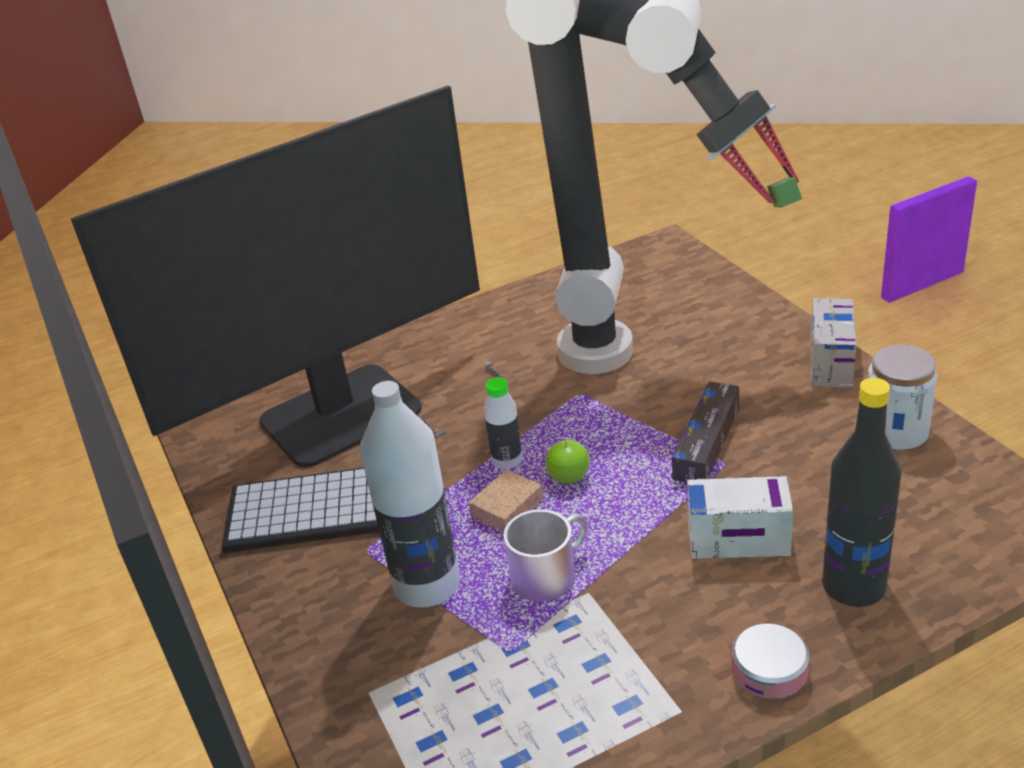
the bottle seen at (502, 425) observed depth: 5.1 ft
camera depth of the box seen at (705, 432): 5.2 ft
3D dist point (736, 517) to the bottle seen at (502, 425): 1.2 ft
